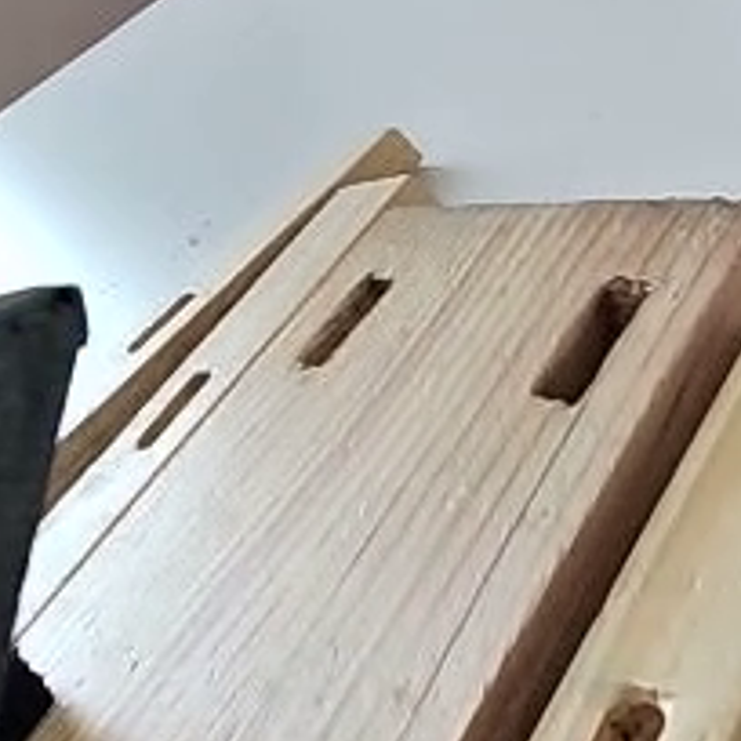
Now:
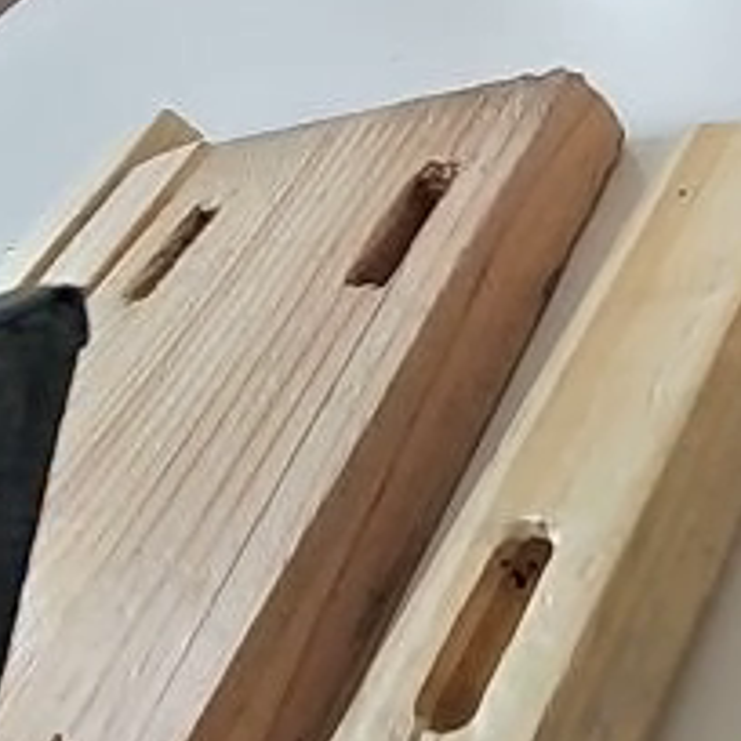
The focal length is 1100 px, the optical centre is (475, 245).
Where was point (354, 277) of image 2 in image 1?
[542, 389]
